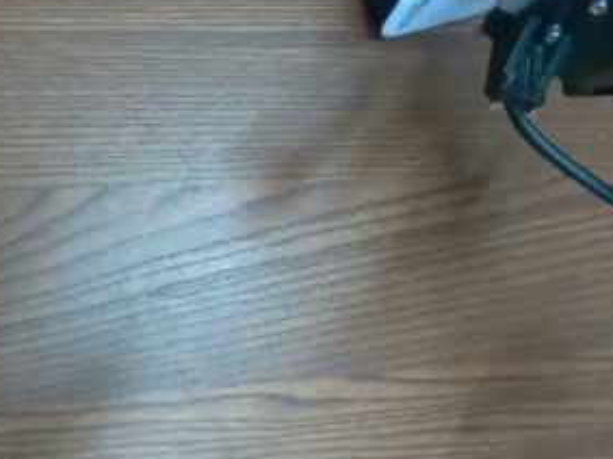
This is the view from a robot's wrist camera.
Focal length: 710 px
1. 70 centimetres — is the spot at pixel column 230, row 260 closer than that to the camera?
yes
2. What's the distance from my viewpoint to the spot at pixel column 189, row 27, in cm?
42.2
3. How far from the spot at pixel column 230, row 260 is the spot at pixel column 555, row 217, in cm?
22.4
